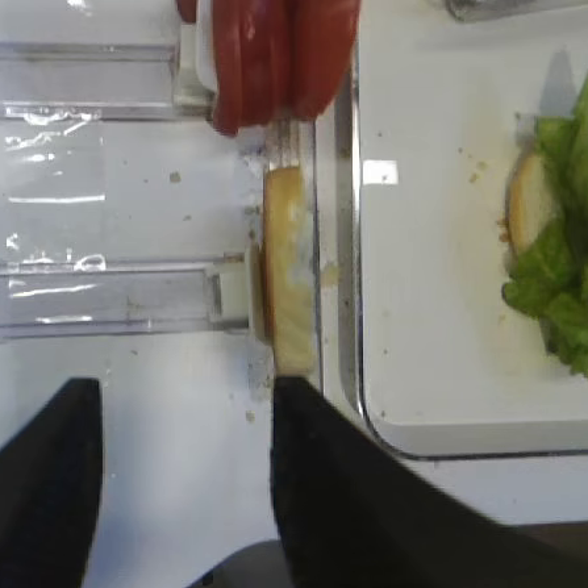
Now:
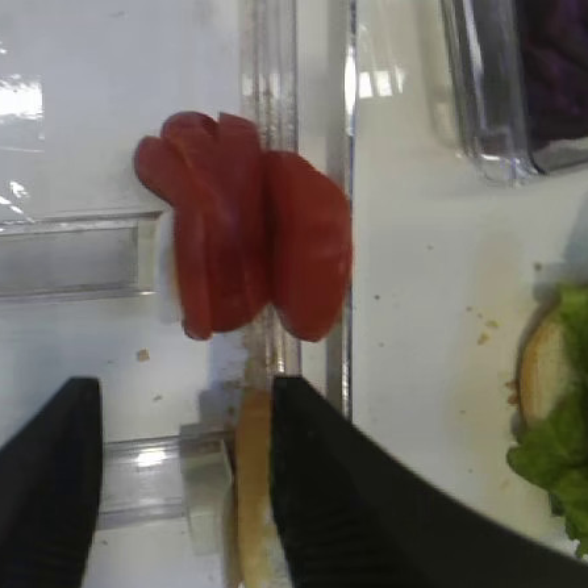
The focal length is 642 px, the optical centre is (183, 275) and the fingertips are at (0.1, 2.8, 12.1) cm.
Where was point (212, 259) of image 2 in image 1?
[245, 8]
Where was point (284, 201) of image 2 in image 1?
out of view
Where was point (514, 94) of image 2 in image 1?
out of view
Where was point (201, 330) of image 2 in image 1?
[230, 120]
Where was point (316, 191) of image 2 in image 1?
out of view
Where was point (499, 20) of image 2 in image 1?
out of view
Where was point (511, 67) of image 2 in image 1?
out of view
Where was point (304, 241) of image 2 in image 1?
out of view
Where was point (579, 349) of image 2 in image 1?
[557, 171]
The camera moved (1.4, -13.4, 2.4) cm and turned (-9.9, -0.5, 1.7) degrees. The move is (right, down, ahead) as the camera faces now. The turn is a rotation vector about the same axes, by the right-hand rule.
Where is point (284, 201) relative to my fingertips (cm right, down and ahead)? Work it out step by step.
Same point in image 1: out of view, so can't triangulate
Estimated depth: about 20.5 cm
Right of the camera = (x - centre x) * depth / focal length = (284 - 183) * 20.5 / 642 = 3.2 cm
Down from the camera = (y - centre y) * depth / focal length = (201 - 275) * 20.5 / 642 = -2.4 cm
From the fingertips = (right, down, depth) - fingertips = (3.2, -2.4, 20.5) - (0.1, 2.8, 12.1) = (3.1, -5.2, 8.4) cm
If I closed now, would that point be between the fingertips? no
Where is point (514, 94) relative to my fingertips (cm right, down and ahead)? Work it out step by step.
Same point in image 1: out of view, so can't triangulate
Estimated depth: about 21.9 cm
Right of the camera = (x - centre x) * depth / focal length = (514 - 183) * 21.9 / 642 = 11.3 cm
Down from the camera = (y - centre y) * depth / focal length = (94 - 275) * 21.9 / 642 = -6.2 cm
From the fingertips = (right, down, depth) - fingertips = (11.3, -6.2, 21.9) - (0.1, 2.8, 12.1) = (11.2, -9.0, 9.8) cm
If I closed now, would that point be between the fingertips? no
